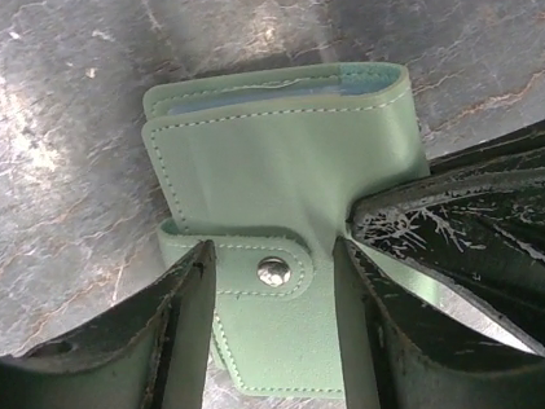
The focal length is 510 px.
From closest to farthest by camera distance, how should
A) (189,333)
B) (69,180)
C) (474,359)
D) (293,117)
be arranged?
(474,359) < (189,333) < (293,117) < (69,180)

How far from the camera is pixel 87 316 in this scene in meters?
0.170

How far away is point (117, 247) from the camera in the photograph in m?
0.164

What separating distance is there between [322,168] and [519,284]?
0.056 meters

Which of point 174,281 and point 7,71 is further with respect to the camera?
point 7,71

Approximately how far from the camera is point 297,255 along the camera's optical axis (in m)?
0.150

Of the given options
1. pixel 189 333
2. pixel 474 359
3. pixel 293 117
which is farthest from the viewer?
pixel 293 117

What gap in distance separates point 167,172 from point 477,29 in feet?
0.369

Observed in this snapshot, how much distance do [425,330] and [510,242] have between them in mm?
48

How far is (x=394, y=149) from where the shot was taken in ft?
0.415

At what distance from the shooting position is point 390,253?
14.0 centimetres

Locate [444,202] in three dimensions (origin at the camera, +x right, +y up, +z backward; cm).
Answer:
(4.2, 0.1, -12.2)

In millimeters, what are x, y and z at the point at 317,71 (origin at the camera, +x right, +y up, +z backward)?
(12, 36, -137)

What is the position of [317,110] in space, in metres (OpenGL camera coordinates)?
(0.011, 0.023, -0.126)

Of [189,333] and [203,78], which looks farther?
[203,78]

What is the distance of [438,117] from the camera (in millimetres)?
175

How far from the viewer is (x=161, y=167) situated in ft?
0.482

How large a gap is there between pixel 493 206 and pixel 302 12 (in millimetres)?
81

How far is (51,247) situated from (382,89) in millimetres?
111

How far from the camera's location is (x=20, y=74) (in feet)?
0.460

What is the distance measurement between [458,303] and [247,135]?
0.406ft

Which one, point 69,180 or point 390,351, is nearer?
point 390,351

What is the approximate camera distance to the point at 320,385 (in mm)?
177
